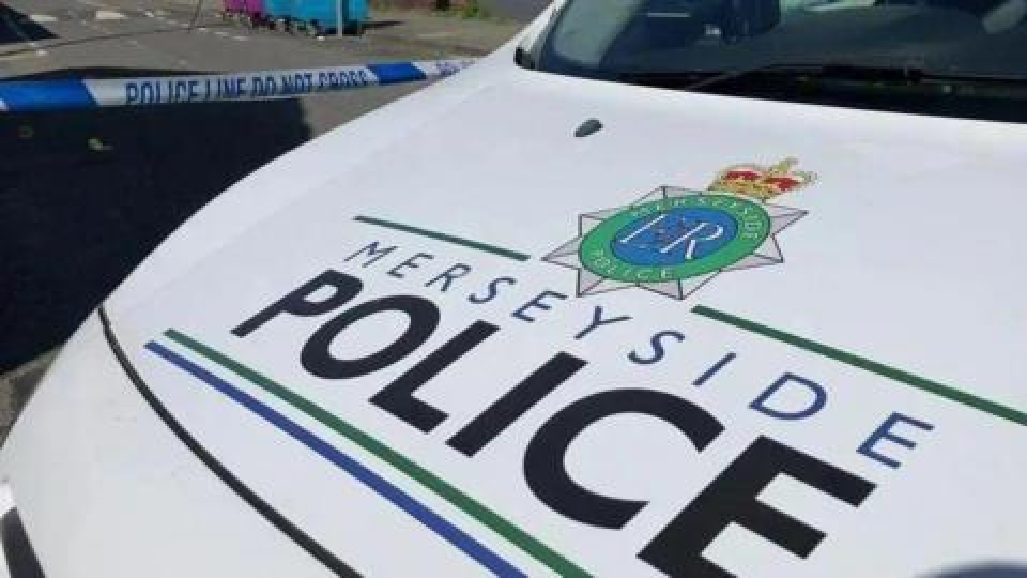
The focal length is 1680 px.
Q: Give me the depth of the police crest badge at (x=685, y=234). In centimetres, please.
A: Looks like 159.8 cm.
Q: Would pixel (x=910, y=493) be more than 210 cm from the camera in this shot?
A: nope
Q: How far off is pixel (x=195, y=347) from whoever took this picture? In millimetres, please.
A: About 1677 mm.
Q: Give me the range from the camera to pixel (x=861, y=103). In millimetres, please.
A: 1769 mm, roughly.
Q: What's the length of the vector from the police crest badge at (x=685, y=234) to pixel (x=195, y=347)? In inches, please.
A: Estimated: 19.6 in.
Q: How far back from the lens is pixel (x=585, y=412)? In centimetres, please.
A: I'd estimate 141.9 cm.
